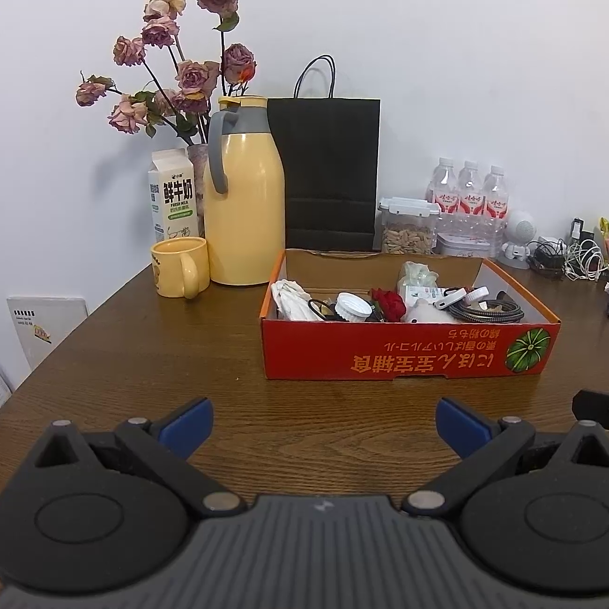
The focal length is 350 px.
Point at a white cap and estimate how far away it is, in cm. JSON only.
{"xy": [353, 307], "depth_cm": 38.1}
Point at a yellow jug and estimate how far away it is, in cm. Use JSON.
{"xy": [243, 197], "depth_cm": 51.3}
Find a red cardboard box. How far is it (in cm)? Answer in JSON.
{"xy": [403, 356], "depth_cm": 34.2}
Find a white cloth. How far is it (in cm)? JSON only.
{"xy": [290, 300], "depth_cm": 35.7}
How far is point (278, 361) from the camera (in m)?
0.34
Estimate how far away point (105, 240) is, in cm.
80.3
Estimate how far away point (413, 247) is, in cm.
66.4
